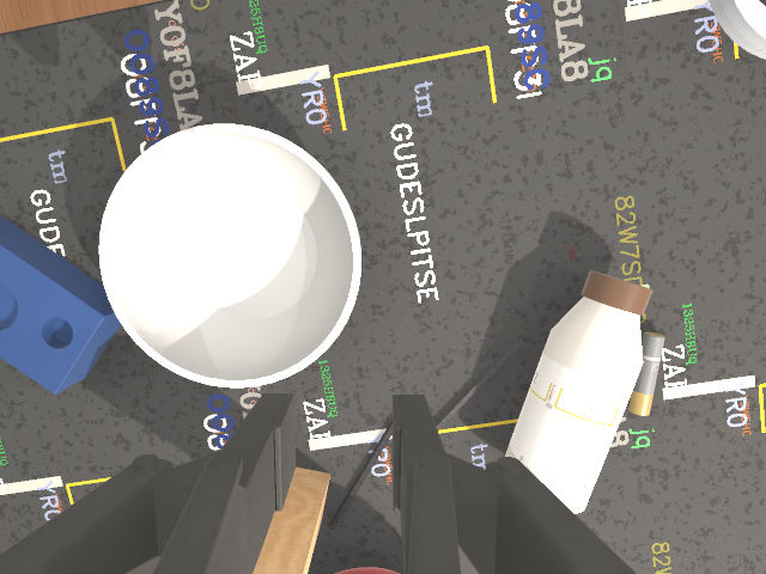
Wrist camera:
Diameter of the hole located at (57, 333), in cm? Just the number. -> 1.7
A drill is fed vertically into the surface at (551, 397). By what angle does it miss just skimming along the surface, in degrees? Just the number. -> 40
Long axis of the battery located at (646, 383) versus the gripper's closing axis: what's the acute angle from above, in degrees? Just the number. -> 84
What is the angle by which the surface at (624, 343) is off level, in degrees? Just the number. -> 27
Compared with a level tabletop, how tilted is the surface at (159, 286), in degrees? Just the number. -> 47
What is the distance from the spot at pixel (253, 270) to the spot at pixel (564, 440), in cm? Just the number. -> 18.1
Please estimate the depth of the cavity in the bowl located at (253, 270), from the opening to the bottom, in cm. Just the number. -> 3.6
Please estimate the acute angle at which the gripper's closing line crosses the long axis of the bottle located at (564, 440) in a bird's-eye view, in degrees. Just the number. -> 74
